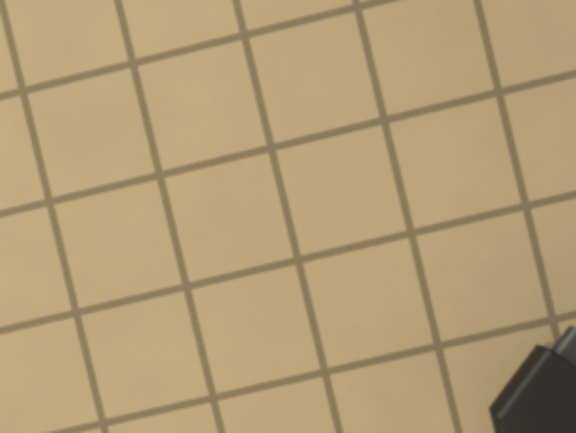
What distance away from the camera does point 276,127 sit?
226 millimetres

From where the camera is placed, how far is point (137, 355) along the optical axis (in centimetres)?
22.6

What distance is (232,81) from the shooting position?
0.23m

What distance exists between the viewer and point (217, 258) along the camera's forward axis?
0.23 meters

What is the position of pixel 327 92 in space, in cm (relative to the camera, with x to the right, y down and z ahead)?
(0.9, -2.8, 22.6)

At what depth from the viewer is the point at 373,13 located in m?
0.23

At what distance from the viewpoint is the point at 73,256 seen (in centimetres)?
22.6

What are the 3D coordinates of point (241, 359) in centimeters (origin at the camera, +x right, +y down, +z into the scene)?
(-1.1, 3.3, 22.7)

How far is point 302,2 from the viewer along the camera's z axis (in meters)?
0.23

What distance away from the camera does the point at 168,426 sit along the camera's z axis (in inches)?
8.92

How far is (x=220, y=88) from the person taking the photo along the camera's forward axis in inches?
8.91
